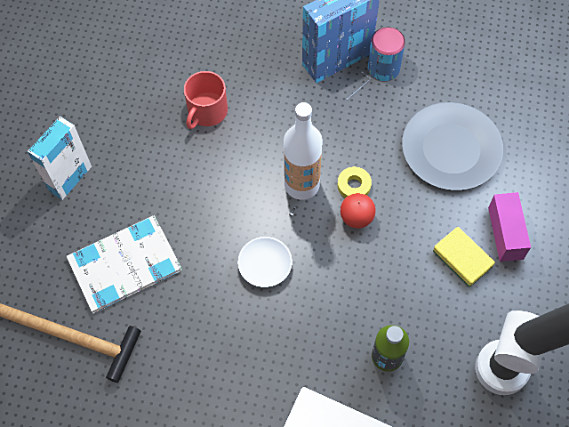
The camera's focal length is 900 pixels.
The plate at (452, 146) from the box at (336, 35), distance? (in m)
roughly 0.35 m

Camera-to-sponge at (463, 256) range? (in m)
The depth is 1.83 m.

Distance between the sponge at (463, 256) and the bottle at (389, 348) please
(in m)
Around 0.29 m, point to point.

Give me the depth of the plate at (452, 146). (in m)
Estimated at 1.97 m.

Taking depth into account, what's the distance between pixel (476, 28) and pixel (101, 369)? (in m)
Just about 1.15 m.

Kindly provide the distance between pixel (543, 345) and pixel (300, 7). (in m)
About 1.03 m.

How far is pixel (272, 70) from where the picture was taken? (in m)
Around 2.06 m.

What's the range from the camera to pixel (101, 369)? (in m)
1.76 m or so.

